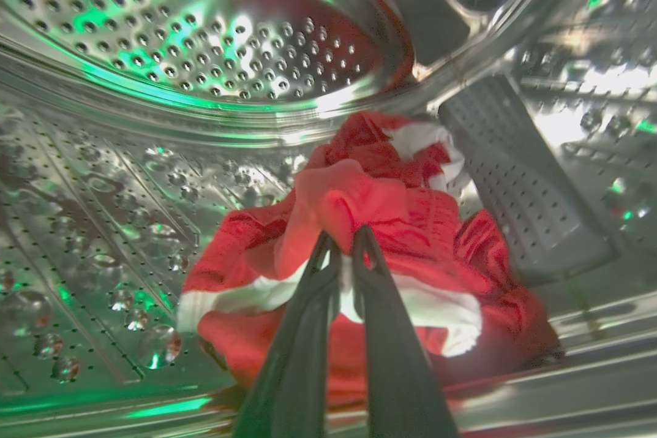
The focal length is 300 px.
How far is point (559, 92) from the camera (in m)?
0.25
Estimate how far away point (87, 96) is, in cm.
24.7
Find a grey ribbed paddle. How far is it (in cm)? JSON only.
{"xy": [514, 184], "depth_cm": 23.1}
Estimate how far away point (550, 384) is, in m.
0.12
